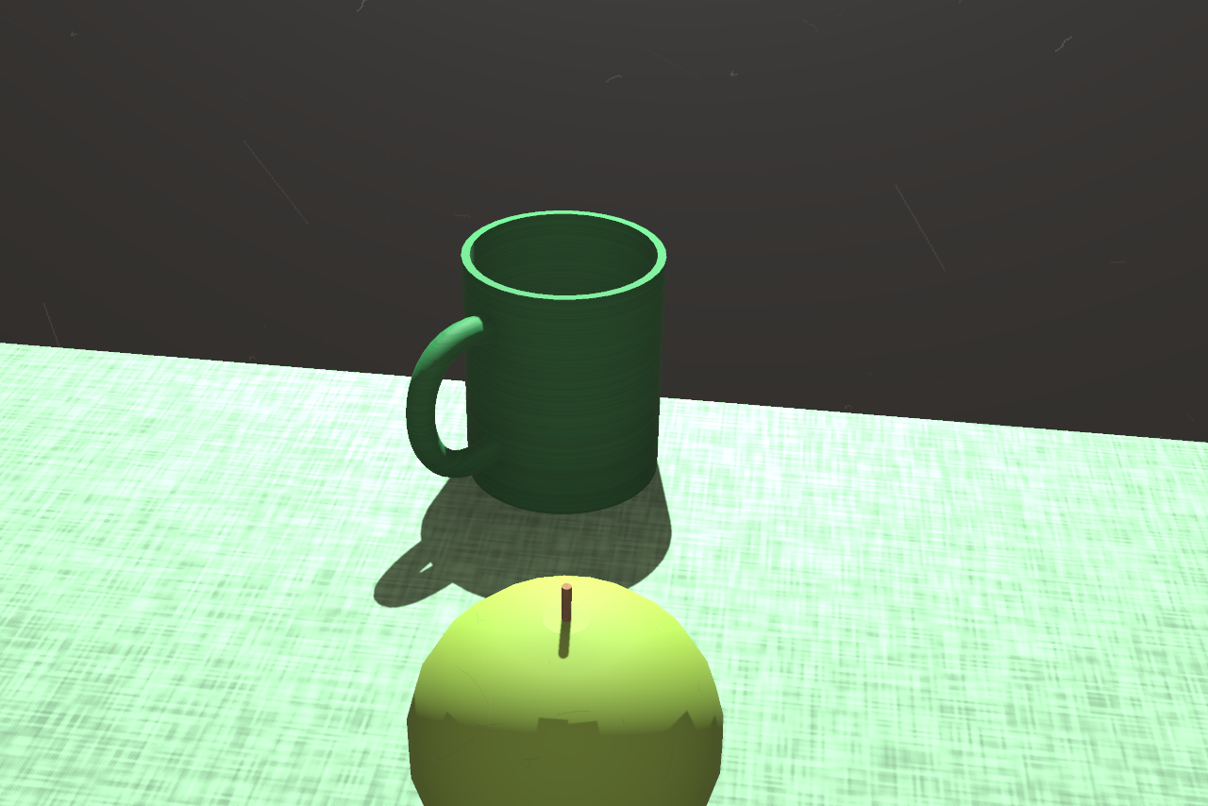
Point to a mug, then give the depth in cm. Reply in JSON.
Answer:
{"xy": [552, 362], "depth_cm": 50.3}

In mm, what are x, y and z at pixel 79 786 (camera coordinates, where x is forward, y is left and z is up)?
(419, 148, -108)

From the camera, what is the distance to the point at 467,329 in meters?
0.49

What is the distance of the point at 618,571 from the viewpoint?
50.7 cm

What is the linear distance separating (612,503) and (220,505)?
0.14 m

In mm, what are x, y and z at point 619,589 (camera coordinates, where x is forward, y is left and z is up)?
(387, -4, -49)

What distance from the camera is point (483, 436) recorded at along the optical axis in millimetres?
534

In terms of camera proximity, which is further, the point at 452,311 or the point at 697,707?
the point at 452,311

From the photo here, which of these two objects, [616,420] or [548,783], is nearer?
[548,783]

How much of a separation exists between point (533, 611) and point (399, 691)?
4.00 inches

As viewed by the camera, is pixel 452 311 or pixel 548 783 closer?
pixel 548 783

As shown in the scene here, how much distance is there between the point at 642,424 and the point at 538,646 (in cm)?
18.2

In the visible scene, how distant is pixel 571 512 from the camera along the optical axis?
535mm

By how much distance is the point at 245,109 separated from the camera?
0.73 metres

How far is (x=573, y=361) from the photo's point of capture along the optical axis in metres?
0.50

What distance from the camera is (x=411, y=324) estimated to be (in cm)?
77.7

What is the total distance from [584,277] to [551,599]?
21.1 cm

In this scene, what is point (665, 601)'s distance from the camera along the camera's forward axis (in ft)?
1.62
